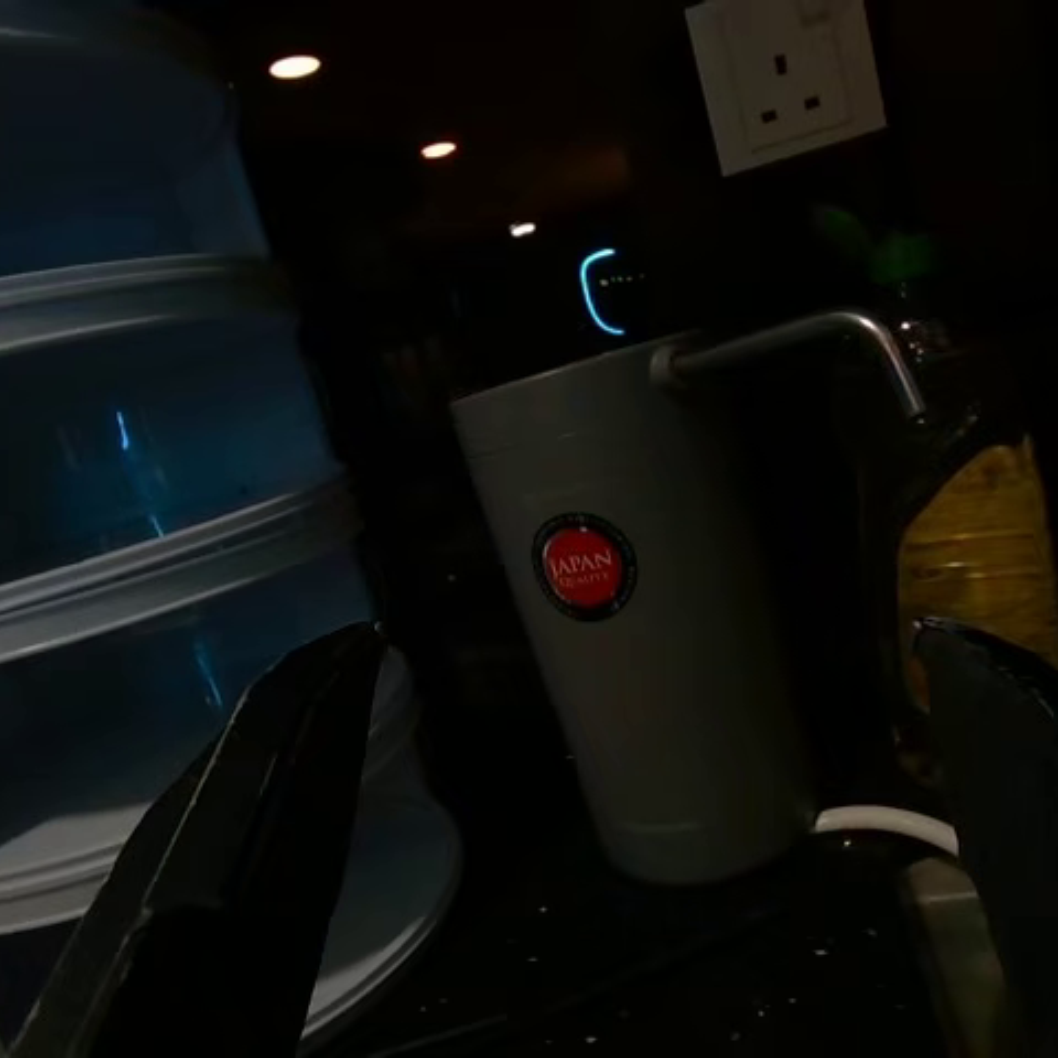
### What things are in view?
A large bluish water jug, a grey tumbler with a round red badge, a bent tube, a wall socket, a container of yellow liquid and some small lights are in view.

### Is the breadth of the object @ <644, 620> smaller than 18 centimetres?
yes

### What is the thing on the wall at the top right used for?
Plugging in electrical devices.

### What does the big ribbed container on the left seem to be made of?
Translucent bluish plastic.

